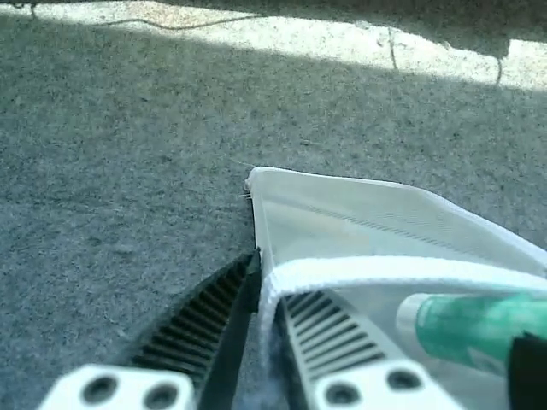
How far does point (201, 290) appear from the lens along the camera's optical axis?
114 mm

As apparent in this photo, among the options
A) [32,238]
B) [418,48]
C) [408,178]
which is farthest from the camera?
[418,48]

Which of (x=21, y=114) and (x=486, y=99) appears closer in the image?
(x=21, y=114)

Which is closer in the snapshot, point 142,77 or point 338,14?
point 142,77

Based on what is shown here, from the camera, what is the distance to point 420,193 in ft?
1.001

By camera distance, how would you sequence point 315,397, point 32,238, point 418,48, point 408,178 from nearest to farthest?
point 315,397, point 32,238, point 408,178, point 418,48

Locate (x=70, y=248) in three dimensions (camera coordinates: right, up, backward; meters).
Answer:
(-0.140, -0.032, -0.270)

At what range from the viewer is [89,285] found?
265 millimetres

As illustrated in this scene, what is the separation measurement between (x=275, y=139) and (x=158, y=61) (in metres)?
0.118

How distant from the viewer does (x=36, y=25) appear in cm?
31.9

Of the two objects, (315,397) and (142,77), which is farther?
(142,77)

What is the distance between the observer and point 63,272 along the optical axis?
0.266 metres

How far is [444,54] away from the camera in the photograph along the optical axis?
0.353m

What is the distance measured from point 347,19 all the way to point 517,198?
0.214 metres

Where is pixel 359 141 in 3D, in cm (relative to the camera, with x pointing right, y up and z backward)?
(7.2, 5.1, -32.0)

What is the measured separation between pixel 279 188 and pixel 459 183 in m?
0.151

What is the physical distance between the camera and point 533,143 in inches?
13.21

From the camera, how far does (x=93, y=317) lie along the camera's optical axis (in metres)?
0.260

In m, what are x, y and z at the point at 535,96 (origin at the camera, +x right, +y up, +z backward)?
(0.238, 0.096, -0.350)

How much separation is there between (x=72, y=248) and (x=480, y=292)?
0.253 metres

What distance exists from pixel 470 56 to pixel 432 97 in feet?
0.202

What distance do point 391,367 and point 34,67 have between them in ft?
1.126

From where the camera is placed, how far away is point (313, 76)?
1.092 feet
